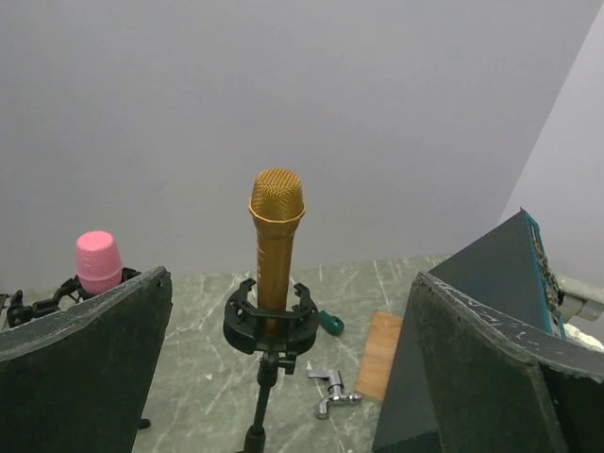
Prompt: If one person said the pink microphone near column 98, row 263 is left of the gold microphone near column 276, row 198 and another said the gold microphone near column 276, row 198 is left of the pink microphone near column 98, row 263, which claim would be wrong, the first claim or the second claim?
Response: the second claim

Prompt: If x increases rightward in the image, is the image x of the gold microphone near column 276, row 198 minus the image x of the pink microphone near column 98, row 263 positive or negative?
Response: positive

